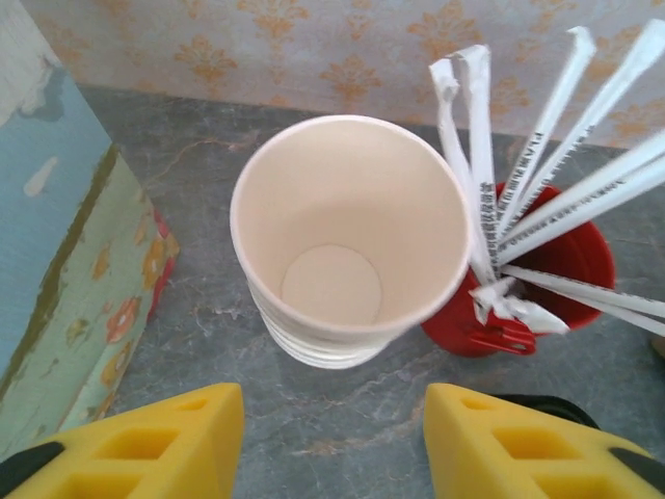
The spot at pixel (500,122) — depth?
Approximately 41.8 centimeters
Distance of the spot at pixel (476,422) from the lens?
Approximately 7.1 centimeters
Say how far the spot at pixel (72,195) is from the spot at pixel (449,129).
Approximately 18.2 centimeters
Distance from the spot at pixel (532,26) to the spot at pixel (476,422)?
Approximately 35.8 centimeters
